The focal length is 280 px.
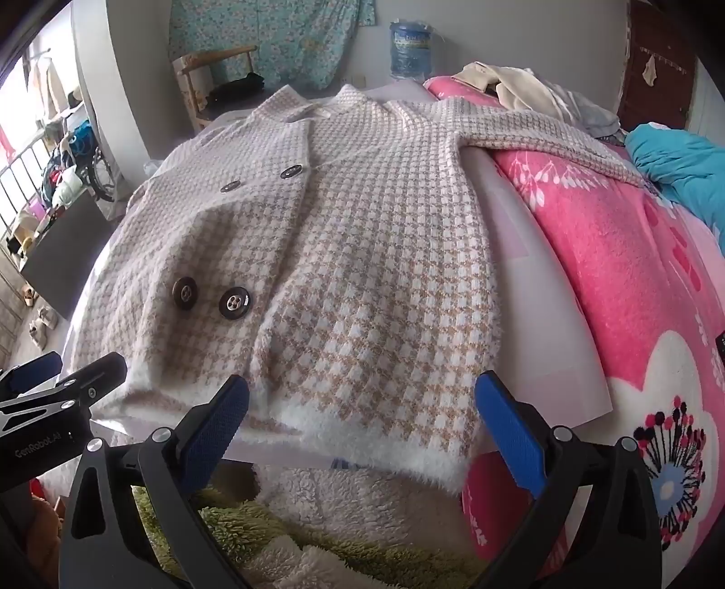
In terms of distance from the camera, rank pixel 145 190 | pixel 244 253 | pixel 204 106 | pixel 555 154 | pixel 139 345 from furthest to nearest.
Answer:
pixel 204 106
pixel 145 190
pixel 555 154
pixel 244 253
pixel 139 345

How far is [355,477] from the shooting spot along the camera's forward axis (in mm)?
150

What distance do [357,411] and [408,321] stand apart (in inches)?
2.82

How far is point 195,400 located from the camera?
158 millimetres

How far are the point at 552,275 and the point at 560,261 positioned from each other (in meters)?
0.052

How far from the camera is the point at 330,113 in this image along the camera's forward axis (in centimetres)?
44.8

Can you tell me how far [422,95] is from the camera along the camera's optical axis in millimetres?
480

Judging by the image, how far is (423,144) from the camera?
1.049ft

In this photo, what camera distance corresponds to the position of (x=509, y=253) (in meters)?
0.212

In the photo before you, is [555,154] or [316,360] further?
[555,154]

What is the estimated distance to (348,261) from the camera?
0.695 feet

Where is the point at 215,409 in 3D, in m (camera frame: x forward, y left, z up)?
(0.078, 0.048, -0.036)

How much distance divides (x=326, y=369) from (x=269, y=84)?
190.8 cm

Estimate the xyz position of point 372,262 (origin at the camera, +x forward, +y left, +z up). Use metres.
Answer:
(0.218, -0.009, 0.030)

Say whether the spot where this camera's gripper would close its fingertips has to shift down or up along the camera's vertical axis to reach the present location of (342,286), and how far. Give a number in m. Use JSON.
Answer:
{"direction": "up", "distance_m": 0.047}

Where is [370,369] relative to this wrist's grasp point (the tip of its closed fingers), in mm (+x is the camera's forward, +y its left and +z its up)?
(39, -5, -6)

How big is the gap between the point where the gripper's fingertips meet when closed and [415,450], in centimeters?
5.7

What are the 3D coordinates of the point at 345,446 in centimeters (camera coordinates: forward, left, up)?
(14.6, 0.9, -8.4)

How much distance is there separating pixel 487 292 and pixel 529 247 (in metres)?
0.079

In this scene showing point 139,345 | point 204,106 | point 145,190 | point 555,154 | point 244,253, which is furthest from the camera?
point 204,106

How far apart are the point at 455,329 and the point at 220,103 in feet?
4.692

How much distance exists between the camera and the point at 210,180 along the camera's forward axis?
331 millimetres

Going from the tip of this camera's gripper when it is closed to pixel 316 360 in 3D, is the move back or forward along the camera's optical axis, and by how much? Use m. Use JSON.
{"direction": "forward", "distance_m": 0.047}

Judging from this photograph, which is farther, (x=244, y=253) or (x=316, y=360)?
(x=244, y=253)

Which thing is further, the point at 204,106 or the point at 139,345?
the point at 204,106

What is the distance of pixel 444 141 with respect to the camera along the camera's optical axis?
312 millimetres

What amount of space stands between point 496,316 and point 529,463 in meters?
0.131
